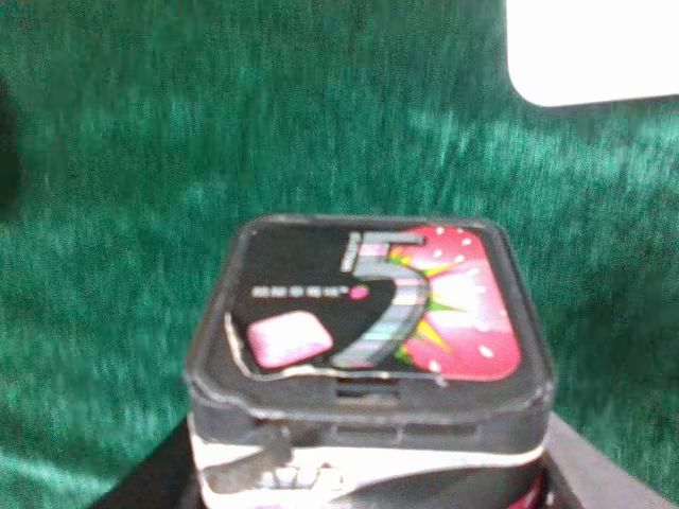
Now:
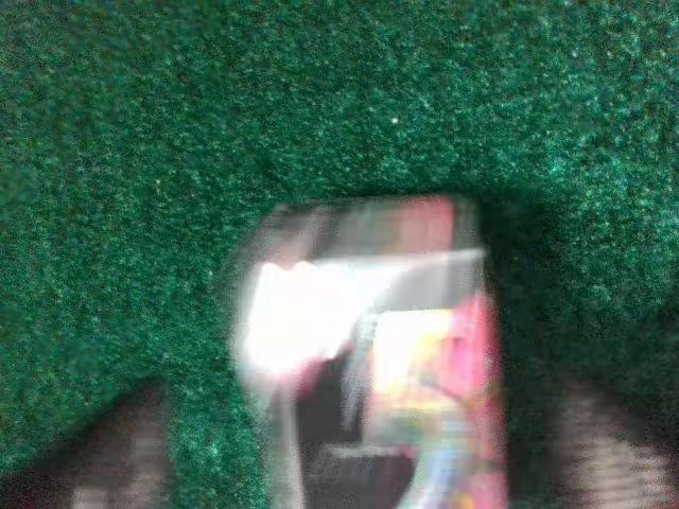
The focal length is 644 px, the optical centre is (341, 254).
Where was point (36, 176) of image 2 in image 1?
out of view
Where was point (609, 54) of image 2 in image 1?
out of view
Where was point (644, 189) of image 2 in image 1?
out of view
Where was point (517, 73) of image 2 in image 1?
out of view
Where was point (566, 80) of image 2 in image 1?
out of view
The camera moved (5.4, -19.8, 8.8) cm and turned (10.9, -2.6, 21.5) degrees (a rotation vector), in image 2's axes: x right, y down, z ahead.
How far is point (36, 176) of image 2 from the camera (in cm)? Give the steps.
Same point in image 1: out of view, so can't triangulate
Depth by eye ≈ 15.4 cm
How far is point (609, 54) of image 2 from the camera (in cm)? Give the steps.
Same point in image 1: out of view, so can't triangulate
Depth by eye ≈ 14.3 cm
